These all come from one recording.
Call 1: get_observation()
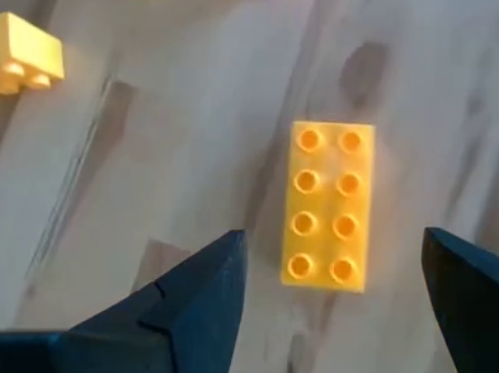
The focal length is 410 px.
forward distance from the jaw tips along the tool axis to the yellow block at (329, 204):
5.0 cm
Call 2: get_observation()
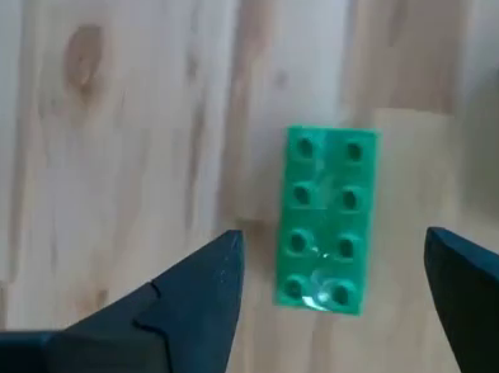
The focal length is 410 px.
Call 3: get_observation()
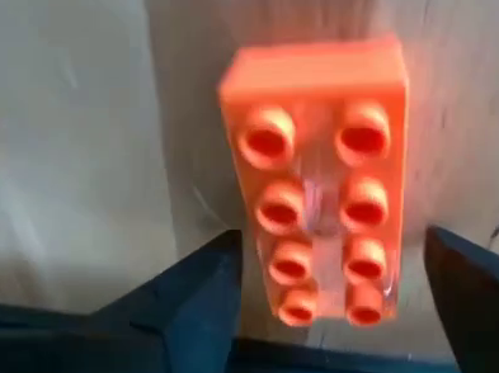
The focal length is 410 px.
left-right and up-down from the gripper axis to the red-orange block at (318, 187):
left by 0.7 cm / up by 2.5 cm
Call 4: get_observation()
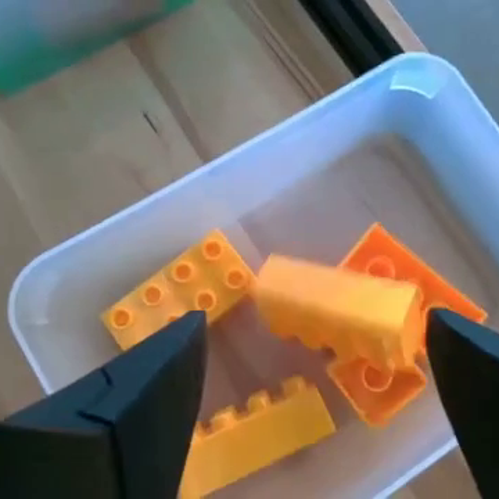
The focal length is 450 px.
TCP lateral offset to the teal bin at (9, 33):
left by 13.2 cm
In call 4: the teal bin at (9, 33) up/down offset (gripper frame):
up by 7.6 cm
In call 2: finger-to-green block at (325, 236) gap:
3.1 cm
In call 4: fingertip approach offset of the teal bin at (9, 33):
12.5 cm
